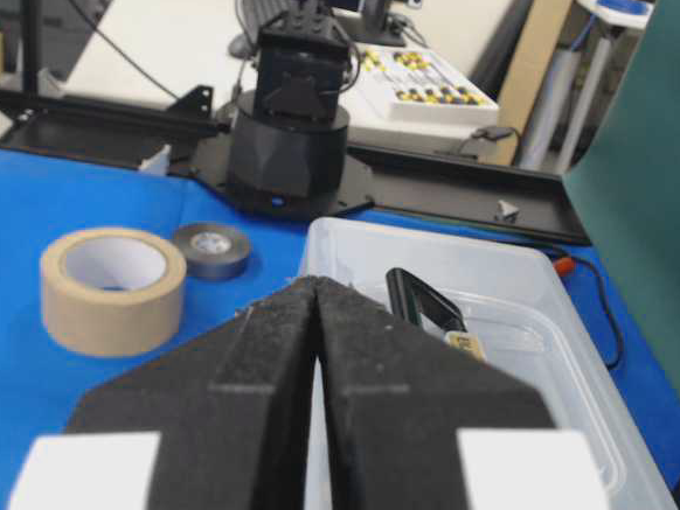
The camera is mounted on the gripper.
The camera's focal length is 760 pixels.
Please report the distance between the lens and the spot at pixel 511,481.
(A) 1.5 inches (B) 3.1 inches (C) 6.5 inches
B
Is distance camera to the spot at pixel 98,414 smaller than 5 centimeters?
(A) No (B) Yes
A
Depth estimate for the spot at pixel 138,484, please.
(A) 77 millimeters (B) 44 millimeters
A
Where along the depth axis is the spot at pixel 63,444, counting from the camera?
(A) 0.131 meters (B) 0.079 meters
B
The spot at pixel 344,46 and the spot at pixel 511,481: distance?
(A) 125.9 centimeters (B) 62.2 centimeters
B
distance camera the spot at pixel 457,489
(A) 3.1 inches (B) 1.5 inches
A
